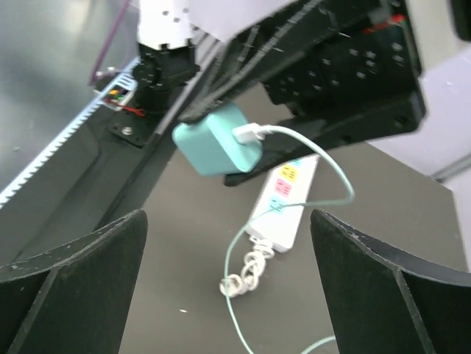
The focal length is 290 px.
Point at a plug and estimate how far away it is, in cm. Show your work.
Pixel: (215, 142)
Edges: (206, 116), (230, 174)
Apparent span = √((230 − 206)² + (174 − 116)²) = 63 px
True span ≈ 3.9 cm
Distance from the camera = focal length × true span / apparent span = 290 × 3.9 / 63 = 18.0 cm
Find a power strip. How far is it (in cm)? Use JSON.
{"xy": [285, 201], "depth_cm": 51.5}
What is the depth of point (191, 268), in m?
0.43
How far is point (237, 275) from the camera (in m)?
0.43
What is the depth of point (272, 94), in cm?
21.8
